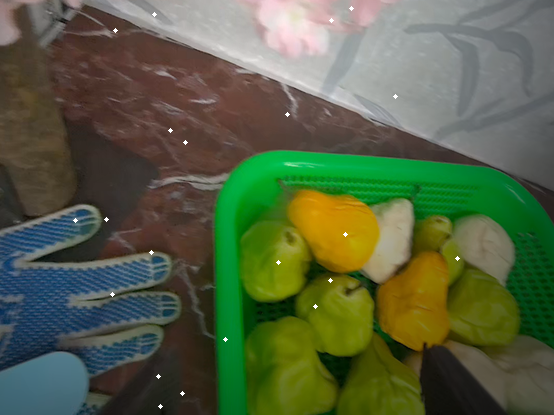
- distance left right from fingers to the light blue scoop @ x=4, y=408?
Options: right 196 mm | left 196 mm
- left 196 mm
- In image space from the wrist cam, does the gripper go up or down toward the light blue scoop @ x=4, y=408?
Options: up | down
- down
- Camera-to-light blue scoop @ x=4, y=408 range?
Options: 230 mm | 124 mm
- 230 mm
